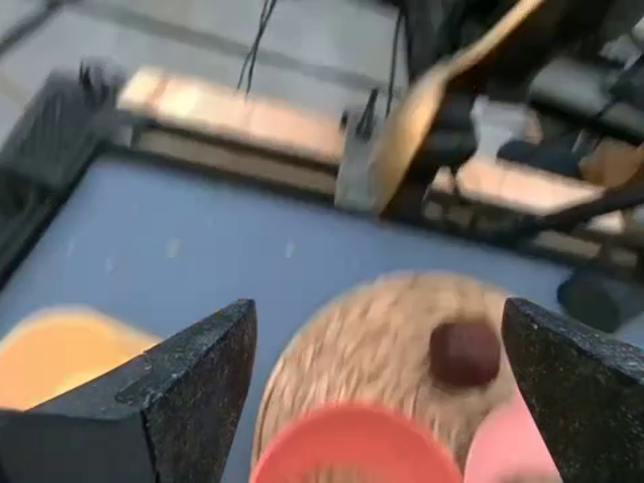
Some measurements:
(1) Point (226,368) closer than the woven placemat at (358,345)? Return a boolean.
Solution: True
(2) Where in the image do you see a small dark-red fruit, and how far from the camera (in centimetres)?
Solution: (464,350), 35.0 cm
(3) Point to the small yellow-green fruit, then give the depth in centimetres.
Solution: I can't spot any small yellow-green fruit.
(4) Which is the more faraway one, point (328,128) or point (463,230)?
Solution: Point (328,128).
